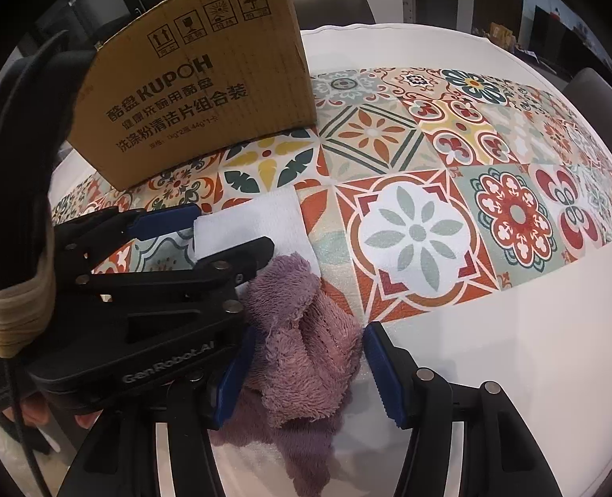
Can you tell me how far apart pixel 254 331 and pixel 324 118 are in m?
0.19

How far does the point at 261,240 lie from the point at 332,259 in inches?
1.69

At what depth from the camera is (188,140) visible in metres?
0.19

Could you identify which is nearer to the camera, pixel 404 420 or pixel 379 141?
pixel 404 420

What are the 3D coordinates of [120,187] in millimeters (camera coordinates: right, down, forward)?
(-210, -73, 213)

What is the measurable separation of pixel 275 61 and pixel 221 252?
138mm

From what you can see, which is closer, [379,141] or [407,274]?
[407,274]

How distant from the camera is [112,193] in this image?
239 mm

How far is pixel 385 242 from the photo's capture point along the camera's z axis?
142 mm

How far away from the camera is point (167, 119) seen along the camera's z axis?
0.16 meters

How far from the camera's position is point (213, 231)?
0.551 ft

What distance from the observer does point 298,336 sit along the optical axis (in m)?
0.11

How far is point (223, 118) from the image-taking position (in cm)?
17.4

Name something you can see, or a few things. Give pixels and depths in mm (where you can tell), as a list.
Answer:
- patterned mat [416,157]: 167 mm
- white table [522,348]

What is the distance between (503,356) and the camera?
9.8 cm

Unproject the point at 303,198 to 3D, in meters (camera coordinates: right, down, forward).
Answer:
(-0.002, -0.035, 0.166)

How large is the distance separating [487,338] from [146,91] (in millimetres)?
288

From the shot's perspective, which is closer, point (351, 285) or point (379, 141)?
point (351, 285)
